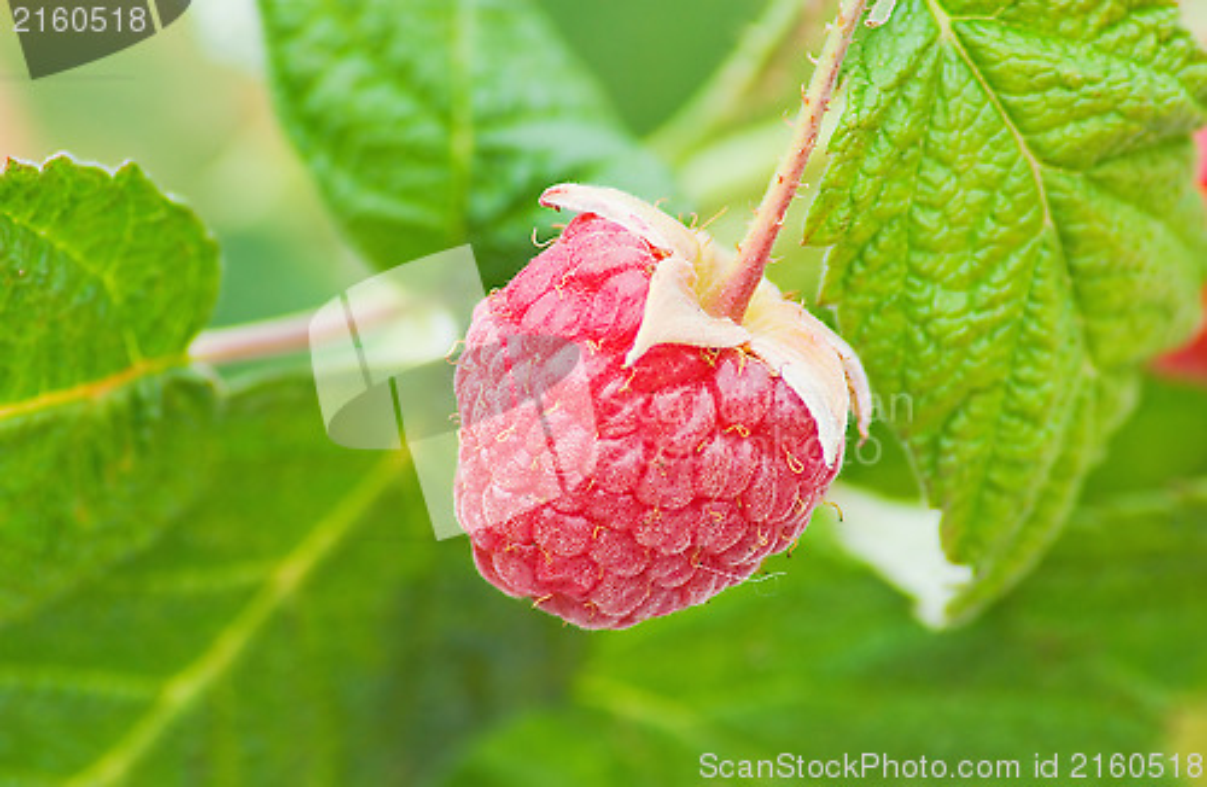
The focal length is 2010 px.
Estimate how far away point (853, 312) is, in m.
0.11
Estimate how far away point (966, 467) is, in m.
0.12
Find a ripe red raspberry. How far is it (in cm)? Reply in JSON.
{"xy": [640, 423], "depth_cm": 10.2}
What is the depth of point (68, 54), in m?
0.15
